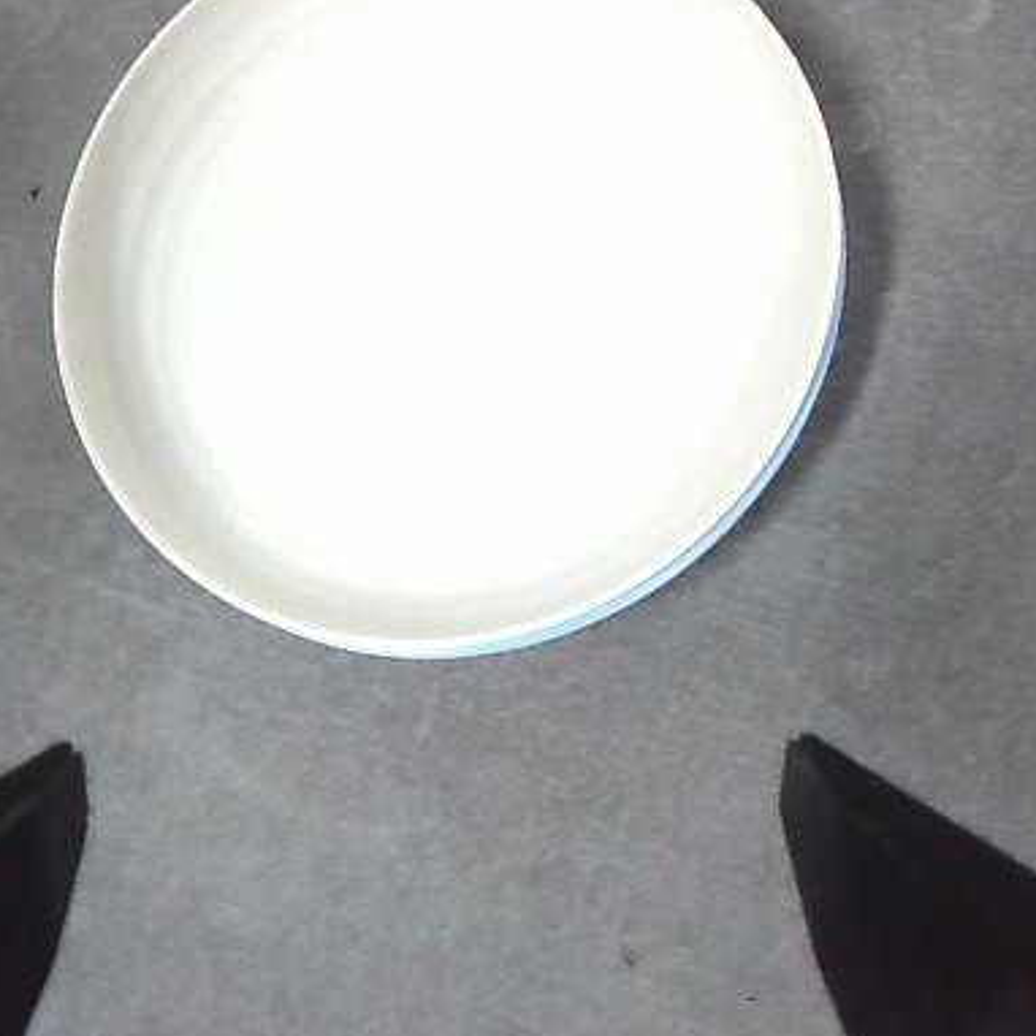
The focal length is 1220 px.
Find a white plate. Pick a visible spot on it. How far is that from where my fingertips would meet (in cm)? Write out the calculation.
Where the fingertips would meet: at (443, 780), depth: about 12.3 cm
White plate: at (451, 275), depth: about 33.9 cm
Forward = object depth - fingertip depth = 33.9 - 12.3 = 21.6 cm
Right of the fingertips: about 0.4 cm
Down from the fingertips: about -8.9 cm
Total distance = sqrt(forward^2 + right^2 + down^2) = sqrt(21.6^2 + 0.4^2 + (-8.9)^2) = 23.4 cm
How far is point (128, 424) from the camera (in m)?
0.339
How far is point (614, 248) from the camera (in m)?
0.329
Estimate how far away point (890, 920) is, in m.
0.098
